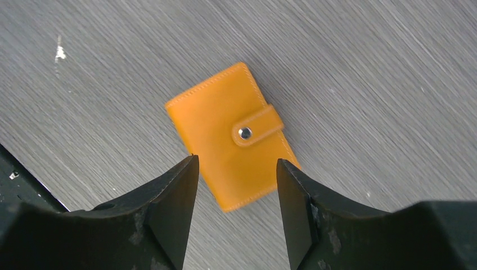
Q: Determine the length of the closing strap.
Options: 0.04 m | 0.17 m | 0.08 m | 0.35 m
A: 0.04 m
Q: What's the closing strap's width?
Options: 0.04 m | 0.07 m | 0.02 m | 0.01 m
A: 0.02 m
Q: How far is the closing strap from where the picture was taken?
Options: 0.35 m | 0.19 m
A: 0.19 m
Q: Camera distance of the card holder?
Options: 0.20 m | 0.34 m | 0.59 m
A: 0.20 m
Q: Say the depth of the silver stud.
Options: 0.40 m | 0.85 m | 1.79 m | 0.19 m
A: 0.19 m
